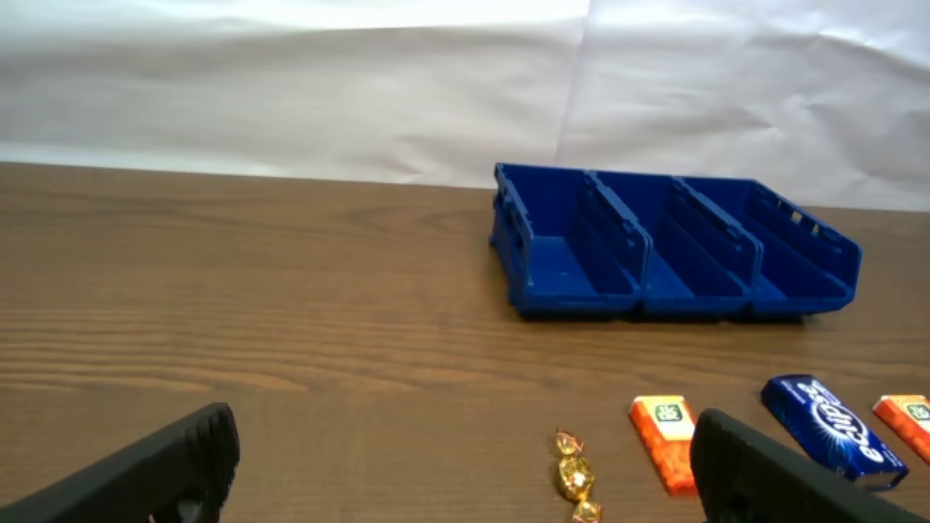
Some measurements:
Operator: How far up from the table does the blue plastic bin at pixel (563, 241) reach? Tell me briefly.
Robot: Its top is 3.3 in up.
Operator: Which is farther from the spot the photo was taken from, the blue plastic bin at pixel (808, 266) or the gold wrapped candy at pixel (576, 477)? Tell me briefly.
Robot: The blue plastic bin is further.
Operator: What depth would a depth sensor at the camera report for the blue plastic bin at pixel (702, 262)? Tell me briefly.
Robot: Looks like 17.5 in.
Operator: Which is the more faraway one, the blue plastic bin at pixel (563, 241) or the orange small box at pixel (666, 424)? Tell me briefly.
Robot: the blue plastic bin
